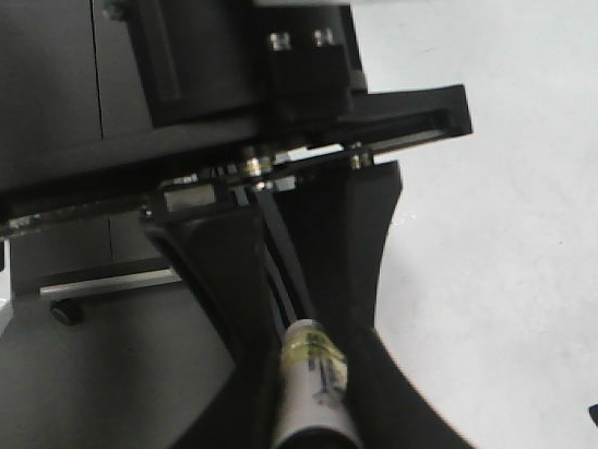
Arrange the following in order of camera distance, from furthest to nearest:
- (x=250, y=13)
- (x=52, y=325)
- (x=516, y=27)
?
(x=52, y=325), (x=516, y=27), (x=250, y=13)

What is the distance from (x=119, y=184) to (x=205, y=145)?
2.7 centimetres

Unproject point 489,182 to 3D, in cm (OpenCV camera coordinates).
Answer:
(11.2, -2.4, 31.1)

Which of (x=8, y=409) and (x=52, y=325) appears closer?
(x=8, y=409)

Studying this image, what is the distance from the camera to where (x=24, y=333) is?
124.3 centimetres

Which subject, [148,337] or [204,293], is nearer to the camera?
[204,293]

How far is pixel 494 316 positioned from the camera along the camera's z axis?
281mm

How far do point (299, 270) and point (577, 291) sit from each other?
0.145m

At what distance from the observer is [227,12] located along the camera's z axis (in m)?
0.127

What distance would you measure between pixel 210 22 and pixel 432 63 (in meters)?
0.275

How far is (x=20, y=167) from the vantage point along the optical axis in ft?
0.414

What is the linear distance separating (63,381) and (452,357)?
1111mm

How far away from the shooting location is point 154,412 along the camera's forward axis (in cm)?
116.5

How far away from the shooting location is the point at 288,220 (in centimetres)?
18.1

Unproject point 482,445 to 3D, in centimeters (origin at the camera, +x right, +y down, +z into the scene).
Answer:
(9.0, 10.8, 26.1)

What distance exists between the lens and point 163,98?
12.9 centimetres

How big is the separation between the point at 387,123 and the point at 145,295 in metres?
1.276

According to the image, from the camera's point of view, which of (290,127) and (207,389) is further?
(207,389)

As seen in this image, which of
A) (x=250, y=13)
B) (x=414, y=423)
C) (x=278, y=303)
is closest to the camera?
(x=414, y=423)

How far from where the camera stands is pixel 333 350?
0.404ft

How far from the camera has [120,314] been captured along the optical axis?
1311 millimetres

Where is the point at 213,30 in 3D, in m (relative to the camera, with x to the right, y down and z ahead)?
(-0.020, -0.046, 0.128)

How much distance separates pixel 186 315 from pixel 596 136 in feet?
3.832
